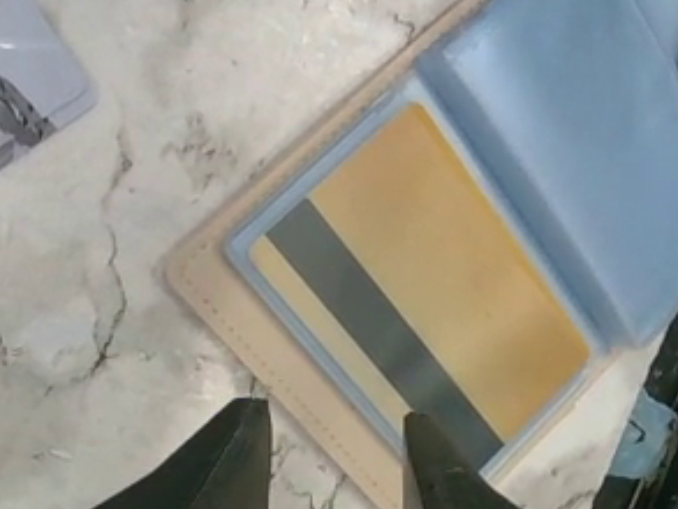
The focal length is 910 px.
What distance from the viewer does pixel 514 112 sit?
0.220 metres

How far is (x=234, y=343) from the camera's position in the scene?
0.211 meters

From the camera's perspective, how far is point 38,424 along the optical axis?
0.204 m

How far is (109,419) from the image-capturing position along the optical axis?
8.21 inches

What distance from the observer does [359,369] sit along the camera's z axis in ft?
0.707

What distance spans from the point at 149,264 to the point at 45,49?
0.165ft

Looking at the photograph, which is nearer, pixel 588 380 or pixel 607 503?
pixel 588 380

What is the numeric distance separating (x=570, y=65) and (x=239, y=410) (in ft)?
0.424

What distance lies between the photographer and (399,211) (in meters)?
0.214

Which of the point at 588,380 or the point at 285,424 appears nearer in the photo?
the point at 285,424

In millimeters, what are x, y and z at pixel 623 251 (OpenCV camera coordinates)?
(75, -1, 237)

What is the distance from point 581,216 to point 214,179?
0.093m

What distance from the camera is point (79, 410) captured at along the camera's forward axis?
0.206m

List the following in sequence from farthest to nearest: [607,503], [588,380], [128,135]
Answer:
[607,503]
[588,380]
[128,135]

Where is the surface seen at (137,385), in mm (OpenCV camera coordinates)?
(-46, 30, 209)

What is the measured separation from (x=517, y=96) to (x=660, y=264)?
2.50 inches

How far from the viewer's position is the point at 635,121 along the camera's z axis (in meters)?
0.231

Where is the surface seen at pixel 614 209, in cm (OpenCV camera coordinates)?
(7.1, -1.1, 23.3)

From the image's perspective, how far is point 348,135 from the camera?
0.684 feet

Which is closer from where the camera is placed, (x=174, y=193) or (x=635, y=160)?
(x=174, y=193)

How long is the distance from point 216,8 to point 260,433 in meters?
0.106

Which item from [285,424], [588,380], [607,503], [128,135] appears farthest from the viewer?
[607,503]
